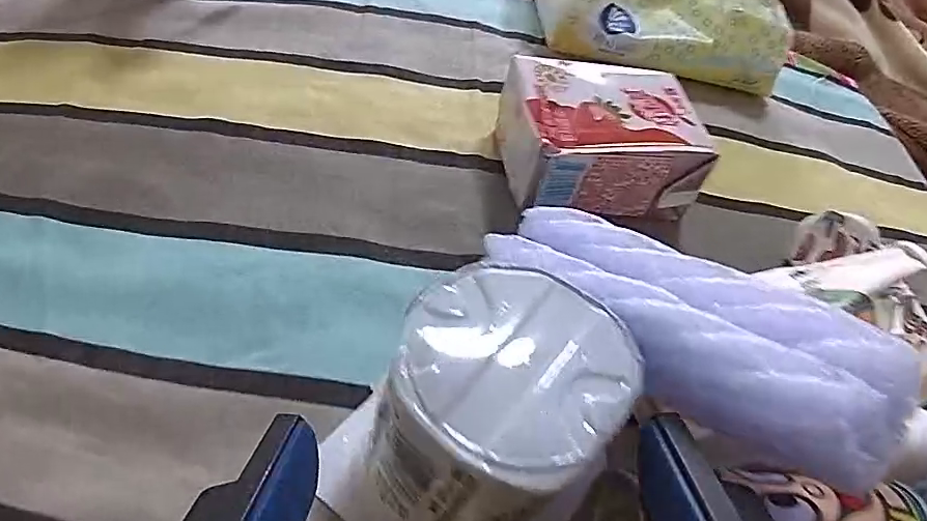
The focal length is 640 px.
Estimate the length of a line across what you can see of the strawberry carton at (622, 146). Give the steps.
Physical size ≈ 8.0 cm
Opposite edges: (498, 121), (714, 166)
Size in pixels = √((714 − 498)² + (166 − 121)²) = 221 px
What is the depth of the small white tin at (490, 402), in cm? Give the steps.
Physical size ≈ 3.9 cm
Opposite edges: (404, 320), (571, 481)
Size in pixels = √((571 − 404)² + (481 − 320)²) = 232 px
Depth = focal length × physical size ÷ size in pixels = 640 × 3.9 ÷ 232 = 10.8 cm
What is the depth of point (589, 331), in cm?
11.2
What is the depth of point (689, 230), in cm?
23.9
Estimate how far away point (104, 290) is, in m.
0.163
